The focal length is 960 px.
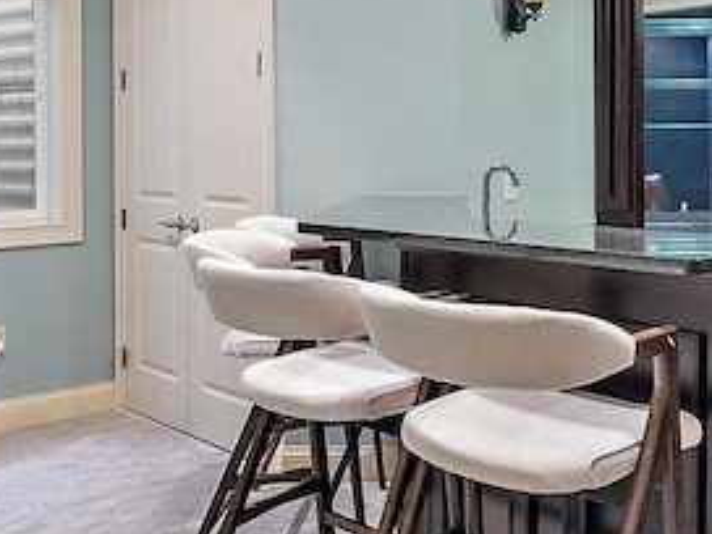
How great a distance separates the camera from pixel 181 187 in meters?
4.44

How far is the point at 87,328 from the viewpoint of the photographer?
492cm

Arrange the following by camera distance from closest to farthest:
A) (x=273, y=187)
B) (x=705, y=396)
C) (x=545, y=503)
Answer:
(x=705, y=396) < (x=545, y=503) < (x=273, y=187)

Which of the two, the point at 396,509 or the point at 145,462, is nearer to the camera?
the point at 396,509

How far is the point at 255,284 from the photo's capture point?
208 cm

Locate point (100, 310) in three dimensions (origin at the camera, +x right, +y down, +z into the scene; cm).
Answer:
(-120, 19, 495)

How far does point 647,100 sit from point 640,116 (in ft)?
0.26

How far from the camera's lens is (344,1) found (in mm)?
3723

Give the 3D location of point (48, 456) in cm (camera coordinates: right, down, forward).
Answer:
(-123, 76, 429)

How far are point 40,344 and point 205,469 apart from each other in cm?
126

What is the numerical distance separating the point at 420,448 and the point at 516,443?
0.19 meters

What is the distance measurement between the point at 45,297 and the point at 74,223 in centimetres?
36

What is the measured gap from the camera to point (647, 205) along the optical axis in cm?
410

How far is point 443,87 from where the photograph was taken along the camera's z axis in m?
3.73

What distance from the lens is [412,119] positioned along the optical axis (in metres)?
3.75

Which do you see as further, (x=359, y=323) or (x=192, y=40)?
(x=192, y=40)

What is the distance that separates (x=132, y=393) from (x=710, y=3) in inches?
129

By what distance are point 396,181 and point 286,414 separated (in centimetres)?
173

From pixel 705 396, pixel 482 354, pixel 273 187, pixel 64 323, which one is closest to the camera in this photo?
pixel 482 354

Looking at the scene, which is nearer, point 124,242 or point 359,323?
point 359,323

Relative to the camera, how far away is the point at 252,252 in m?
2.88

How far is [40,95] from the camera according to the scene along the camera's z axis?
4.84 meters

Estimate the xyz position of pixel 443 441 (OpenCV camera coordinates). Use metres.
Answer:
(0.16, 0.30, 1.73)
